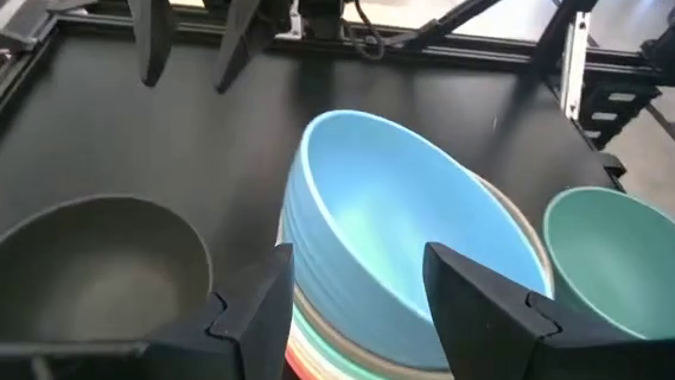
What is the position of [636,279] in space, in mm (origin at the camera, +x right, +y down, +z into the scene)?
(279, 84, 362)

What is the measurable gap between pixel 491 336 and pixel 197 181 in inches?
14.44

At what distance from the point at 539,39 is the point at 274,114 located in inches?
17.31

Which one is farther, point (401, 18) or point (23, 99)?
point (401, 18)

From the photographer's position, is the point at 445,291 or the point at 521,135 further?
the point at 521,135

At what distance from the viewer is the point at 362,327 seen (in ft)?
0.516

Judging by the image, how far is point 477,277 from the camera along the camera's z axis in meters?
0.082

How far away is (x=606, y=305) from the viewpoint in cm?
35.6

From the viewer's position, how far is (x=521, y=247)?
8.22 inches

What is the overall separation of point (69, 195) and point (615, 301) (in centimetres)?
52.5

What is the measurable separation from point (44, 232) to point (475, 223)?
0.300 metres

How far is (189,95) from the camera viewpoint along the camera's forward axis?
18.53 inches

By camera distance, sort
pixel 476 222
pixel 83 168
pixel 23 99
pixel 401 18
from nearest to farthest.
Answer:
pixel 476 222 → pixel 83 168 → pixel 23 99 → pixel 401 18

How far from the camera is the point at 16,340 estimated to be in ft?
0.795

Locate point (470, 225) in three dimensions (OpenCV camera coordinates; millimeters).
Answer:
(81, 21, 236)

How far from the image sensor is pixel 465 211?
0.790 feet

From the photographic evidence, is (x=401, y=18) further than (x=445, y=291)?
Yes

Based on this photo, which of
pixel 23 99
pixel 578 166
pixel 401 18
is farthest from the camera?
pixel 401 18

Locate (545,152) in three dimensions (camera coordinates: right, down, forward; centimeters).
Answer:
(27.2, -4.9, 51.0)

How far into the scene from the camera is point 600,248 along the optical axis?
14.97 inches

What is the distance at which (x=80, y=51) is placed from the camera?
1.614 ft

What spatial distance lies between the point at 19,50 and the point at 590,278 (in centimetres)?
68.1

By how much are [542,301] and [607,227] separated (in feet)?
1.246
